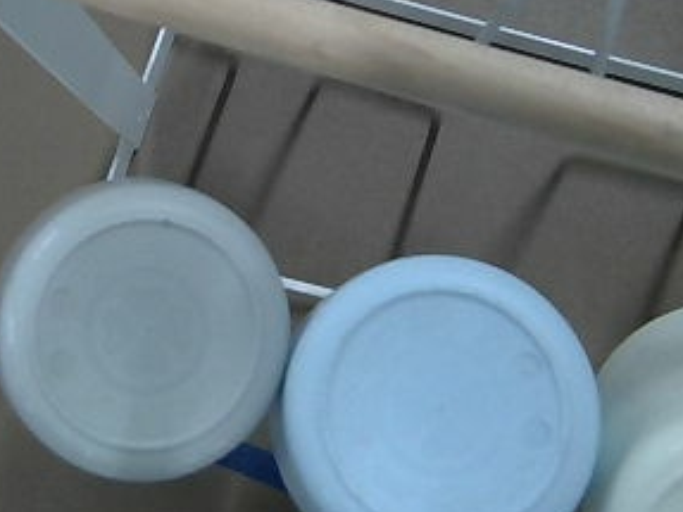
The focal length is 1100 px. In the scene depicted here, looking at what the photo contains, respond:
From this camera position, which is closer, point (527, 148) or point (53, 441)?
point (53, 441)

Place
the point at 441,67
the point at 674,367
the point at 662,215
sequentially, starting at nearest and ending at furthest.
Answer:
the point at 441,67 → the point at 674,367 → the point at 662,215

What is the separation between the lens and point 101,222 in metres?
0.211

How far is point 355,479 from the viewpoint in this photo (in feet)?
0.671

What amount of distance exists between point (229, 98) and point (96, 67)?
0.262 ft

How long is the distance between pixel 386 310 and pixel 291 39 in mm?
53

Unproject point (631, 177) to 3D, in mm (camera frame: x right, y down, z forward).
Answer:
(94, -26, 369)

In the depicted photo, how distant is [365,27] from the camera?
19.9 centimetres

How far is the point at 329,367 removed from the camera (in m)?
0.206

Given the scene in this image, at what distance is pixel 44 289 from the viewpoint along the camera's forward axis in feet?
0.686

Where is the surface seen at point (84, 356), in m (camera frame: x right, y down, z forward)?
(-0.049, 0.019, 0.210)

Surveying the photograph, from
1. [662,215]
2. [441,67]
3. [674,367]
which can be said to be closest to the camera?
[441,67]

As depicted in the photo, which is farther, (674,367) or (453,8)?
(453,8)

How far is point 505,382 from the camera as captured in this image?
20.7 centimetres

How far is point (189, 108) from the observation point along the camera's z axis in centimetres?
37.8

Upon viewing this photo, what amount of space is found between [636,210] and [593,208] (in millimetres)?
13

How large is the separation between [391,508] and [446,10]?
21.2 cm

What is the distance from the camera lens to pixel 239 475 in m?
0.364

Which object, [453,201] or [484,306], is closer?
[484,306]

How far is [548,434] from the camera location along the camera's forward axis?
20.5 cm

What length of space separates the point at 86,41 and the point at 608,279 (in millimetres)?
183

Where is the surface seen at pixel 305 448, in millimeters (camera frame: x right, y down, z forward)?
(-7, 35, 206)
